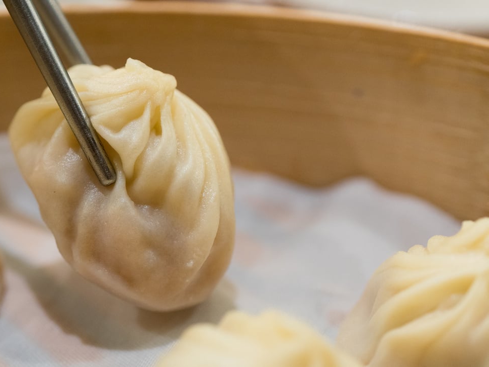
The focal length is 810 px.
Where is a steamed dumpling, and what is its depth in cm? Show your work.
Position in the image: (147, 195)
Opposite edges: (70, 69), (201, 300)
Apparent size = √((201 - 70)² + (300 - 69)²) = 266 px
True size ≈ 5.0 cm
Distance from the camera = focal length · true size / apparent size = 810 · 5.0 / 266 = 15.2 cm
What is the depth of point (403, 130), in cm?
19.9
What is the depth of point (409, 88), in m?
0.194
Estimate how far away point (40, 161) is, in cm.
15.5
